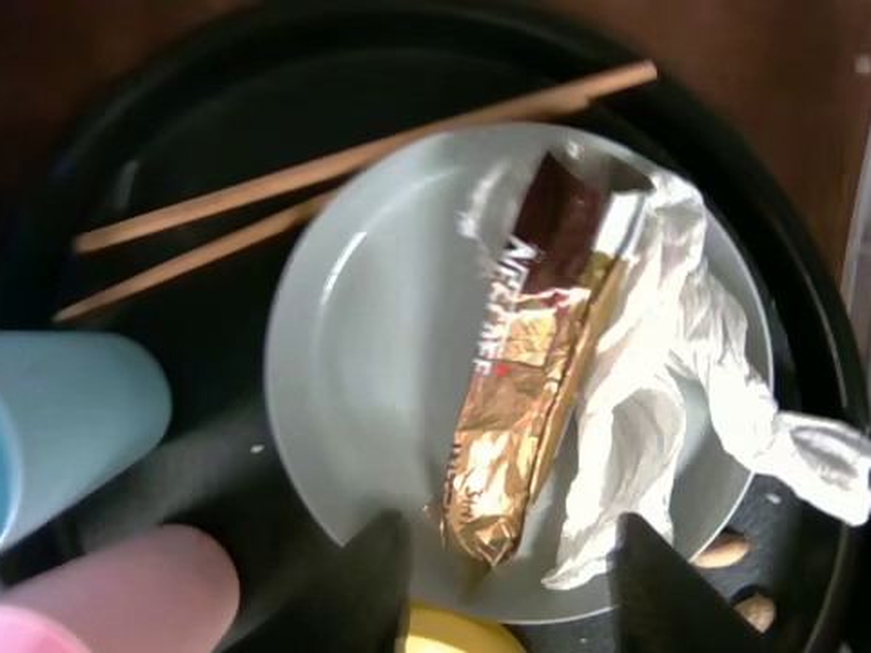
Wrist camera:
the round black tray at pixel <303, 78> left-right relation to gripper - Left.
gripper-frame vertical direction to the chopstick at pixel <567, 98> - Up.
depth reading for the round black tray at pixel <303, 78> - 237 millimeters.
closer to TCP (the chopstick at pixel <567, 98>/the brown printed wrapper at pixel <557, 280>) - The brown printed wrapper.
